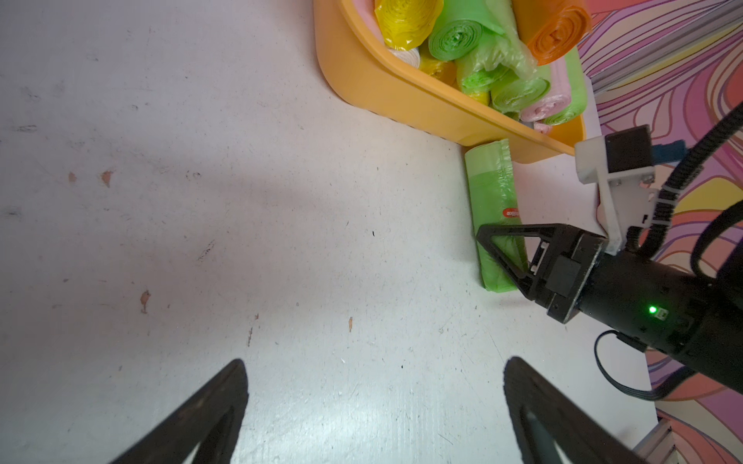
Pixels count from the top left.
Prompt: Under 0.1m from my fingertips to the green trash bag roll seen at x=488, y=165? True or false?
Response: False.

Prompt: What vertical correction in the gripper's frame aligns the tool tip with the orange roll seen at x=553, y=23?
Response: The up/down move of the end effector in its own frame that lines it up with the orange roll seen at x=553, y=23 is 0.129m up.

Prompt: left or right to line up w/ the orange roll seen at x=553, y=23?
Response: Right, I think.

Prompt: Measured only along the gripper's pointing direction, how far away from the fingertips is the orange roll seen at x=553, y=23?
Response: The orange roll seen at x=553, y=23 is 0.176m ahead.

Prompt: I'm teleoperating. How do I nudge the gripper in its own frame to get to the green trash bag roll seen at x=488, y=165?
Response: Using the gripper's own axes, the move from the fingertips to the green trash bag roll seen at x=488, y=165 is 0.118m to the right, 0.022m up and 0.200m forward.

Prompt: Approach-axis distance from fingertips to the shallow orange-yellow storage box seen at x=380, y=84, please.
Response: About 0.144m along the axis.

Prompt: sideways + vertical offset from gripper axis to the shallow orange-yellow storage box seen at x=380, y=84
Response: The gripper should go 0.006m to the right and 0.090m up.

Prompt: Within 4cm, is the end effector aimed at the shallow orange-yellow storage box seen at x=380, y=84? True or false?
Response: False.

